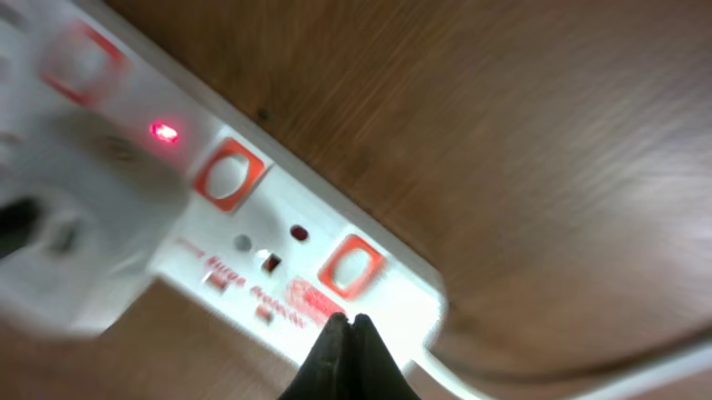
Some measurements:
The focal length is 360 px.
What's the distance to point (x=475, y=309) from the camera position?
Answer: 16.6 cm
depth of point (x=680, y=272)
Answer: 15.0 cm
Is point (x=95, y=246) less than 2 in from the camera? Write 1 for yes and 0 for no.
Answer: 0
